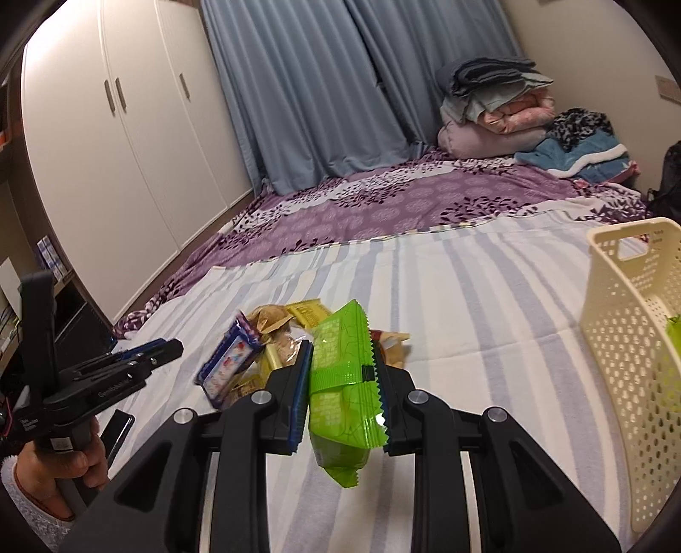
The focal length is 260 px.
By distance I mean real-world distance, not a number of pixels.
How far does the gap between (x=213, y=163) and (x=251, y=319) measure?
3.934 ft

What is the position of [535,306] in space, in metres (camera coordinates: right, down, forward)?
(0.231, 0.031, 0.246)

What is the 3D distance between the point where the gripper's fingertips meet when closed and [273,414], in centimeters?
6.1

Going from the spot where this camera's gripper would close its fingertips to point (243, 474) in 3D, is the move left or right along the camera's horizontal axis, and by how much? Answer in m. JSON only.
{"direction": "left", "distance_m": 0.023}

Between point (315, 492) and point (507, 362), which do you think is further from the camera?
point (507, 362)

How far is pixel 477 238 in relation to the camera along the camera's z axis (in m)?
0.445

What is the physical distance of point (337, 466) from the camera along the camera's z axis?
0.287ft

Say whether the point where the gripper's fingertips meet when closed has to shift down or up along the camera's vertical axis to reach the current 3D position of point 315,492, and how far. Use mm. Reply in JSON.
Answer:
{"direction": "down", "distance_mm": 144}

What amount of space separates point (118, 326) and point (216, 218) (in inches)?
29.55

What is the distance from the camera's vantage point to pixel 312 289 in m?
0.466

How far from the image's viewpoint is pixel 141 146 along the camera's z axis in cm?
72.3

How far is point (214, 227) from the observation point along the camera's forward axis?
1.175 meters

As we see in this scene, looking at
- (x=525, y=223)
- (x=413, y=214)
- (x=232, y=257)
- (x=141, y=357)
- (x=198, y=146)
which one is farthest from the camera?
(x=198, y=146)

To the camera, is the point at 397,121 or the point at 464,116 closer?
the point at 464,116

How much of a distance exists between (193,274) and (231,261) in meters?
0.185

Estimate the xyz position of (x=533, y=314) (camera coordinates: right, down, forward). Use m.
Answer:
(0.223, 0.039, 0.239)

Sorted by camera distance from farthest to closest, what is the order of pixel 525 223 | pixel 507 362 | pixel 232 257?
pixel 232 257, pixel 525 223, pixel 507 362

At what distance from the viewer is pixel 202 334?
0.446 m

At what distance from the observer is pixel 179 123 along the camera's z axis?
2.993 feet

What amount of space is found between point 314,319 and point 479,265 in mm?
256

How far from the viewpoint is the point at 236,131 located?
1.325 m

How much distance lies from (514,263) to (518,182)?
0.659 metres

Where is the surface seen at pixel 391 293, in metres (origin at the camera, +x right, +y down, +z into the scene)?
(0.074, 0.018, 0.372)

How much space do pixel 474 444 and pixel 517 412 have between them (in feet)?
0.542

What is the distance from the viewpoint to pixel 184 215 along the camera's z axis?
97.6 centimetres

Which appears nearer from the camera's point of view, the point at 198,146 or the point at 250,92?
the point at 198,146

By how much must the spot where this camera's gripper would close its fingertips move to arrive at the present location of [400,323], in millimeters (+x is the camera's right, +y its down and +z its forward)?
(73, 16, 183)
